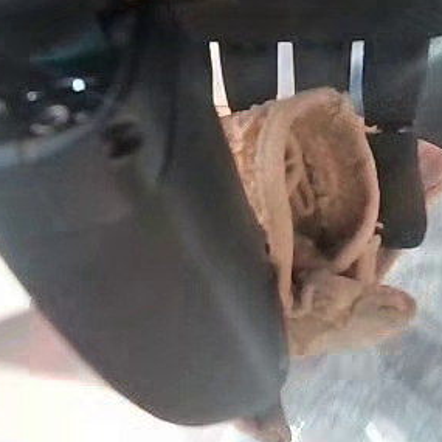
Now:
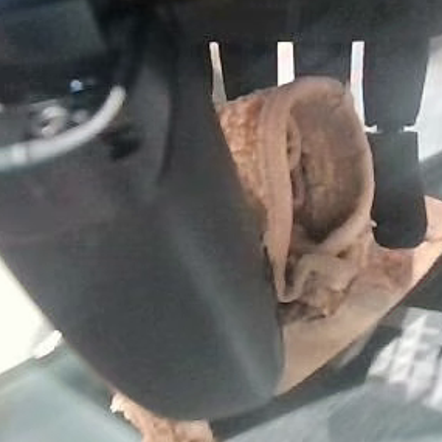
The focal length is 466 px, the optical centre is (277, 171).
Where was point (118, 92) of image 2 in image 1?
moved
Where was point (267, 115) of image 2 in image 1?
moved
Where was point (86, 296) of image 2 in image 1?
on the gripper
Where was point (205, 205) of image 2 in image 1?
on the gripper
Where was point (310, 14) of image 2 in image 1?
on the gripper
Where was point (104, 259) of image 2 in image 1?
on the gripper
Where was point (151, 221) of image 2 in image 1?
on the gripper
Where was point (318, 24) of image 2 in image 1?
on the gripper
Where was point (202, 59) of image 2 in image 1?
on the gripper
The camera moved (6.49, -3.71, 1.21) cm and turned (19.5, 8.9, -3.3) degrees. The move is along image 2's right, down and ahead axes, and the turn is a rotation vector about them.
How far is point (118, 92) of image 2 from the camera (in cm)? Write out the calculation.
In image 1: it moved, so can't triangulate
Depth by eye ~ 5.4 cm
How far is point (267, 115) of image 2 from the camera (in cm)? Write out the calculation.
In image 1: it moved, so can't triangulate
Depth by eye ~ 9.0 cm
